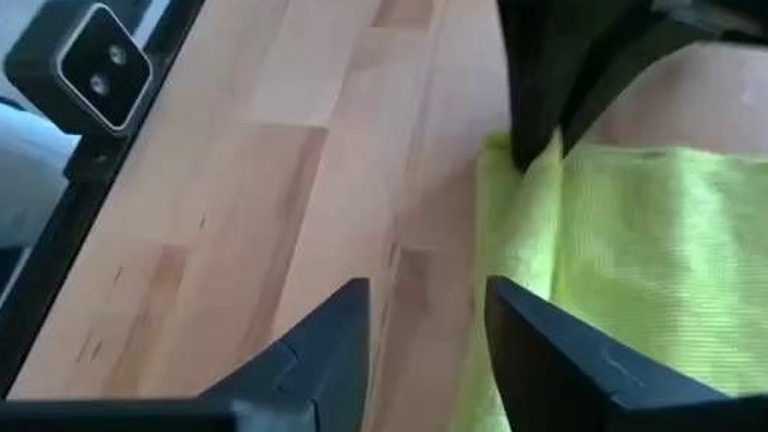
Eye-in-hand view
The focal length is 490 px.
Operator: What is the remaining forward travel for the fingers to reach the lime-green towel at column 686, row 245 in centimetres?
Robot: 7.5
Operator: Identify whether the lime-green towel at column 686, row 245 is left or right of the gripper in the image.
Robot: right
